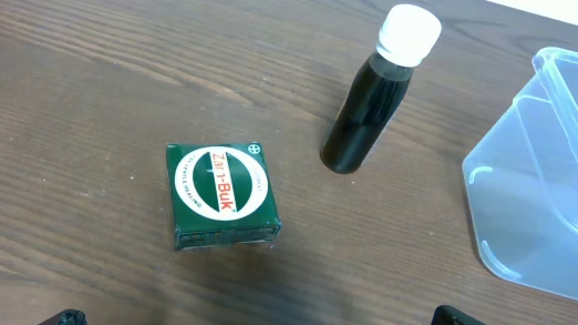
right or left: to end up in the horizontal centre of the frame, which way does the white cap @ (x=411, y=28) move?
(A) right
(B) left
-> (B) left
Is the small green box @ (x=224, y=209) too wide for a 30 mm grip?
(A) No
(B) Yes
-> (B) Yes
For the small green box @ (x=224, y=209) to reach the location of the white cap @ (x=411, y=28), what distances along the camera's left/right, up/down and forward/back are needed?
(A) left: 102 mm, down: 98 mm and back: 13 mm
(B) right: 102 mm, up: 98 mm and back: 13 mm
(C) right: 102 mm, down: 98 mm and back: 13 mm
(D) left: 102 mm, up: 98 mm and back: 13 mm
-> (B) right: 102 mm, up: 98 mm and back: 13 mm
